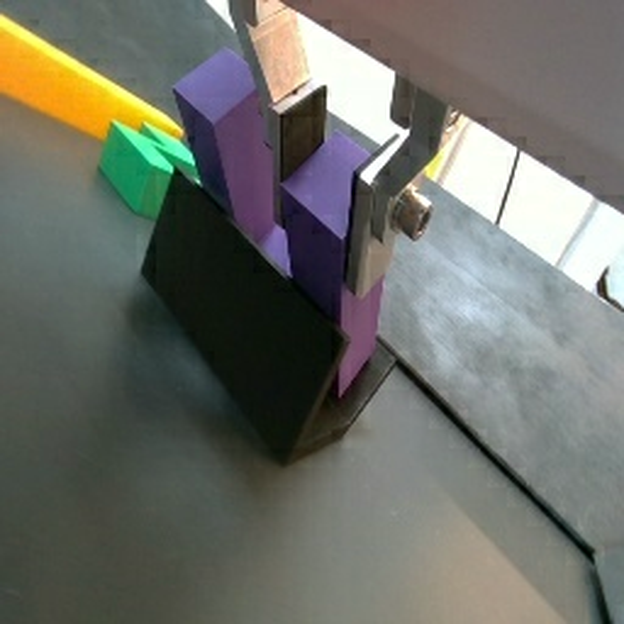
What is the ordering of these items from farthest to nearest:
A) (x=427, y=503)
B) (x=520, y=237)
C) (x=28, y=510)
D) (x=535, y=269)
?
(x=520, y=237), (x=535, y=269), (x=427, y=503), (x=28, y=510)

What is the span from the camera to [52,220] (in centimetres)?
19.6

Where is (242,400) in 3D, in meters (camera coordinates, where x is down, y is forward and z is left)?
(0.029, 0.171, 0.028)

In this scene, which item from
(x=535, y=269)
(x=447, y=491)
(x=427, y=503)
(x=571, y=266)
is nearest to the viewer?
(x=427, y=503)

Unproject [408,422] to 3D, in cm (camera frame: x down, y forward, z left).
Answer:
(6.0, 28.1, -7.6)

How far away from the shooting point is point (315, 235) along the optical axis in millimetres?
134

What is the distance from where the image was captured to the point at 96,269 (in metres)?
0.186

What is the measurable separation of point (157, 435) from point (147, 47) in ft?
1.544

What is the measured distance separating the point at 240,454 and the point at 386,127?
52.3cm

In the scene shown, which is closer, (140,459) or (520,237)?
(140,459)

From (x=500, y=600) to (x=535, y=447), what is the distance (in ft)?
0.597

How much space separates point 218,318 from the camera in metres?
0.180

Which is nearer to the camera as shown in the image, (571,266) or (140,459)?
(140,459)

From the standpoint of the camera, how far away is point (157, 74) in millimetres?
487

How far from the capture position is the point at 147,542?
101mm

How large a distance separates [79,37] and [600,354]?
0.581m

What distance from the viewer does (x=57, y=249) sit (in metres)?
0.179

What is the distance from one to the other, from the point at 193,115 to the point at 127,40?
0.381 metres

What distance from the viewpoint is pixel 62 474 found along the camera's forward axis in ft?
0.332

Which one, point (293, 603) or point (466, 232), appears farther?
point (466, 232)

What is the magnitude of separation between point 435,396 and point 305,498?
23.6 cm

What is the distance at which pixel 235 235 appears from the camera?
0.176 m

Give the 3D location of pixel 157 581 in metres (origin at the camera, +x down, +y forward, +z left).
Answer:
(0.050, 0.095, 0.037)
